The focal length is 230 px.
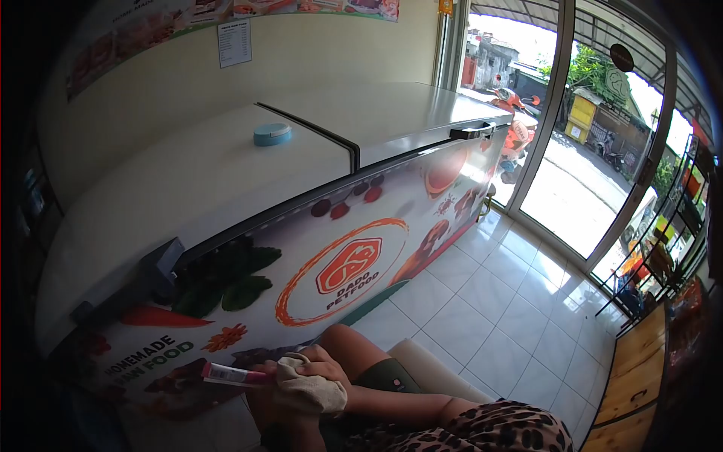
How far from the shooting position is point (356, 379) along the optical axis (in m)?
0.446

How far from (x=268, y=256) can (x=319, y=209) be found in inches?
5.67

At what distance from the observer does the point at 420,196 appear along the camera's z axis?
2.395 feet

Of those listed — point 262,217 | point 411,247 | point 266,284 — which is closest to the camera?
point 262,217

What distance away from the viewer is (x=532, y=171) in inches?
53.85

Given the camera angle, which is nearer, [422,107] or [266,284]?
[266,284]

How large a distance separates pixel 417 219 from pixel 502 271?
2.958ft

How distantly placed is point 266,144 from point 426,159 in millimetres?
433

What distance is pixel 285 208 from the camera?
15.59 inches

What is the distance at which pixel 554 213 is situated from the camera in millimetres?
1846

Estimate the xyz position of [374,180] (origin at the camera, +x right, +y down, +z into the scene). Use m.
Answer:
(0.006, -0.106, 0.531)

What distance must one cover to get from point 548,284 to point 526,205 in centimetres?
86.6

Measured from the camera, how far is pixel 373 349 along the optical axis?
53.3 cm

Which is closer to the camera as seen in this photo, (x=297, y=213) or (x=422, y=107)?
(x=297, y=213)

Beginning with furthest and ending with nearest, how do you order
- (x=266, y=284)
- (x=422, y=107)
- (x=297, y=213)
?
(x=422, y=107)
(x=266, y=284)
(x=297, y=213)

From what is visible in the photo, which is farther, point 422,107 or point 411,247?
point 422,107

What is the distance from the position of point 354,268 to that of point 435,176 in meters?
0.392

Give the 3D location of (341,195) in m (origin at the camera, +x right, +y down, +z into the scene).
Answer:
(-0.062, -0.066, 0.482)

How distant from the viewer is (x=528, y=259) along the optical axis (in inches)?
54.75

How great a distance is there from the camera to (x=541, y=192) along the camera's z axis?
221.8cm

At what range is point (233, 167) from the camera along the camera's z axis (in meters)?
0.361

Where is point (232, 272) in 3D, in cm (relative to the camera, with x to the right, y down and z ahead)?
(-26.9, 8.8, 38.4)

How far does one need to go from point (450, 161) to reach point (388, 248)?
0.368 metres
